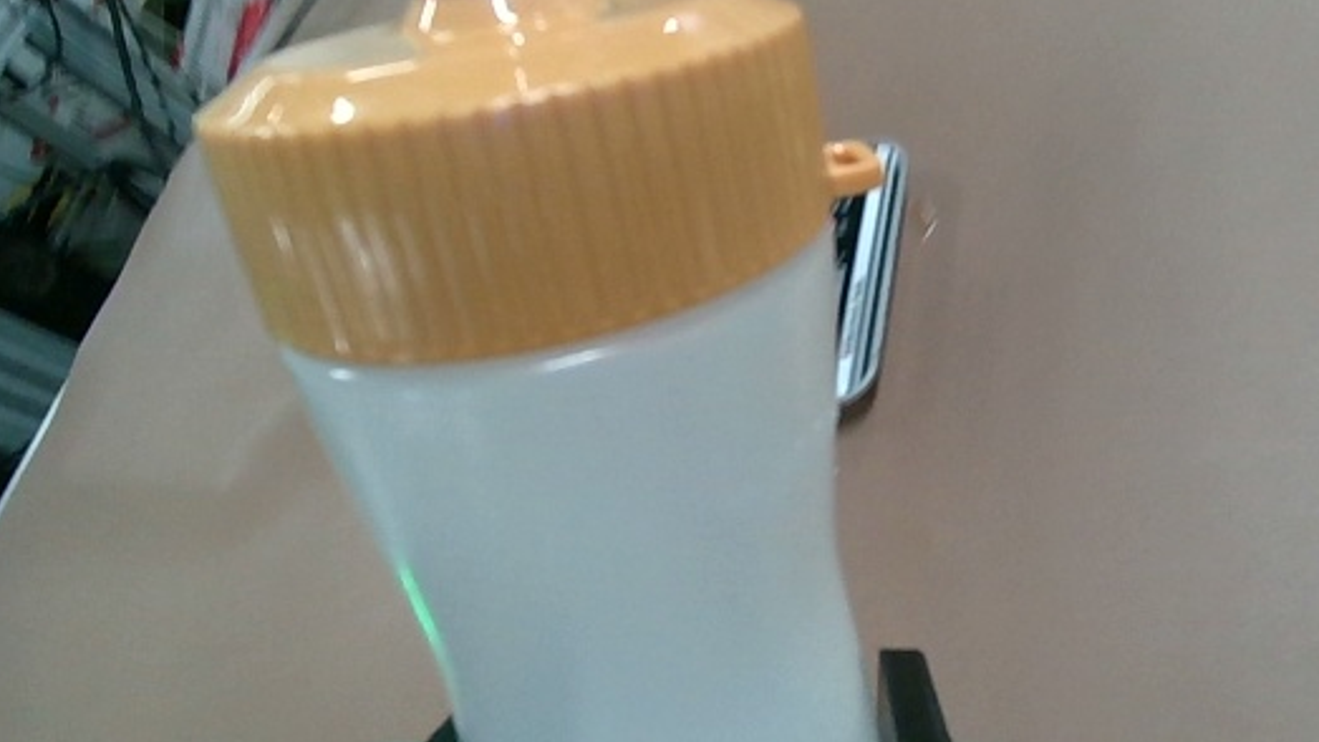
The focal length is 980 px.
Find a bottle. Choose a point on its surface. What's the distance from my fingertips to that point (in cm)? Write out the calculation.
Where the fingertips would meet: at (718, 697), depth ≈ 16.4 cm
Bottle: at (528, 210), depth ≈ 8.0 cm
Forward = object depth - fingertip depth = 8.0 - 16.4 = -8.4 cm
Right of the fingertips ≈ -1.0 cm
Down from the fingertips ≈ -7.1 cm
Total distance = sqrt(forward^2 + right^2 + down^2) = sqrt((-8.4)^2 + (-1.0)^2 + (-7.1)^2) = 11.0 cm
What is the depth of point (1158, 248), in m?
0.45
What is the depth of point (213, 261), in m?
0.72
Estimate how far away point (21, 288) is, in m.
1.32
